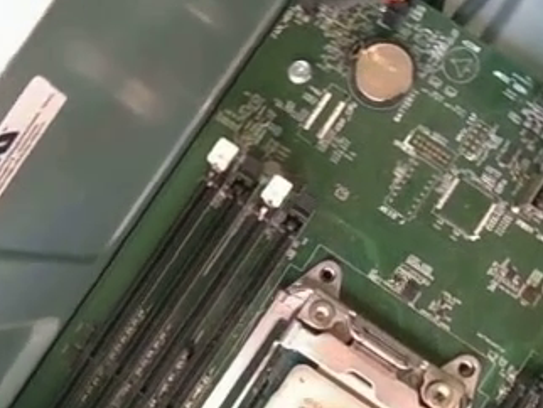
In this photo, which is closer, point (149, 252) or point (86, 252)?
point (86, 252)

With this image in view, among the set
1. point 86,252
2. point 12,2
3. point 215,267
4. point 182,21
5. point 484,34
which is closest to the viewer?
point 12,2

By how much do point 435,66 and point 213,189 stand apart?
0.284 feet

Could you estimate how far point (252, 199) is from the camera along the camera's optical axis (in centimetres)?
22.0

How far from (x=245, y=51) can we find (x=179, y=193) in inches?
2.05

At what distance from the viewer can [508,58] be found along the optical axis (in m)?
0.232

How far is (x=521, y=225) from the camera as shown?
8.89 inches

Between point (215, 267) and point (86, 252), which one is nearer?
point (86, 252)

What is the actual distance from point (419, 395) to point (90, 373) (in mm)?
108

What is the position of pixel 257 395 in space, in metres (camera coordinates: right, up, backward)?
(-0.005, -0.063, -0.217)

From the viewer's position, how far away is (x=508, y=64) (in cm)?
23.2

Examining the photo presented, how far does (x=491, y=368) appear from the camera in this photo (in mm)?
221

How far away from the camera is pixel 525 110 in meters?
0.230

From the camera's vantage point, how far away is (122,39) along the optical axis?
134 mm

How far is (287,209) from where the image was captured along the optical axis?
217 millimetres

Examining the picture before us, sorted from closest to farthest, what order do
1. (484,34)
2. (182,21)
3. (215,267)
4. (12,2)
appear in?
(12,2) < (182,21) < (215,267) < (484,34)

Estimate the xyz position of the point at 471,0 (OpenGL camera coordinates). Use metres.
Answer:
(0.072, 0.073, -0.246)

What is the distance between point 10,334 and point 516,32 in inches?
7.92

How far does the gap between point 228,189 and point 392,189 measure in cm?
5.5

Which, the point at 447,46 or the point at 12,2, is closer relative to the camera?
the point at 12,2

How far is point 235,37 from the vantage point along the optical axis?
21.0 cm

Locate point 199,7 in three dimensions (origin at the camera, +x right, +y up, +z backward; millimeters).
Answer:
(-17, 47, -164)
